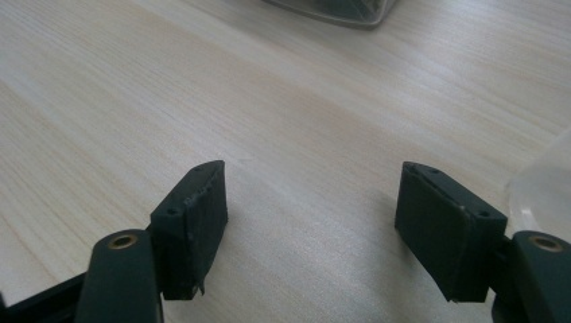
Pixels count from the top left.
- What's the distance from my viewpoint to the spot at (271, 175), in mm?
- 117 millimeters
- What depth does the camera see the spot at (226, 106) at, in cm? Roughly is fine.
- 13 centimeters
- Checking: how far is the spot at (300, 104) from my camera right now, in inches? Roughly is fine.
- 5 inches
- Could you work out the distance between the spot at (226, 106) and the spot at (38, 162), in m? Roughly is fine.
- 0.08 meters
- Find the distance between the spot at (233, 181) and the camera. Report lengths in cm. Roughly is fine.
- 12 centimeters
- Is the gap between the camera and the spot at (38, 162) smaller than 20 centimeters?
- yes
